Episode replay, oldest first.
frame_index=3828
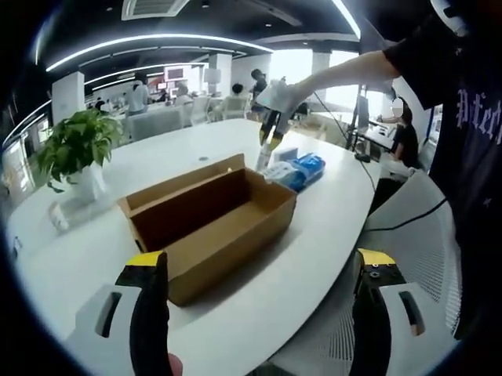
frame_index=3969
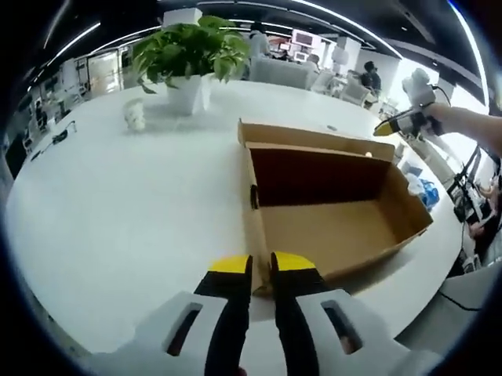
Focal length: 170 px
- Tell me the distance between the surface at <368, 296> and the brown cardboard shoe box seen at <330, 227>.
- Approximately 13.2 centimetres
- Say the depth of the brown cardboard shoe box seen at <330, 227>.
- Approximately 23.5 centimetres
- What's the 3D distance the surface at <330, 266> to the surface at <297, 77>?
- Approximately 115.2 centimetres
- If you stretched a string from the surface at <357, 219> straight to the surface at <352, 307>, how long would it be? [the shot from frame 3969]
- Approximately 25.1 centimetres
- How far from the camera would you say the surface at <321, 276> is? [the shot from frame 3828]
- Approximately 25.5 centimetres
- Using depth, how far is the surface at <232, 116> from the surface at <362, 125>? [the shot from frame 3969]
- Approximately 63.0 centimetres
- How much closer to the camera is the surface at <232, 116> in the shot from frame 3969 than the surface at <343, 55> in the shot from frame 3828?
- 278.7 centimetres
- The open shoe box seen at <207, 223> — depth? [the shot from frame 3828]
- Approximately 35.2 centimetres
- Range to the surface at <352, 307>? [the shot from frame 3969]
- Approximately 4.3 centimetres
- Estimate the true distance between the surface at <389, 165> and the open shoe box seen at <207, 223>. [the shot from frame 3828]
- Approximately 198.4 centimetres
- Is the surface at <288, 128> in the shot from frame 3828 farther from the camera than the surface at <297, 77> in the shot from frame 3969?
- No
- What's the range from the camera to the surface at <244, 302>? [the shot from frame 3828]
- Approximately 21.3 centimetres
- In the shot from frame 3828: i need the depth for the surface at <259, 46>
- Approximately 420.7 centimetres
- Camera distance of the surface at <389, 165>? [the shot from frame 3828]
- Approximately 146.3 centimetres
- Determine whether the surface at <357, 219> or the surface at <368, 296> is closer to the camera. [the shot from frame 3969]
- The surface at <368, 296>
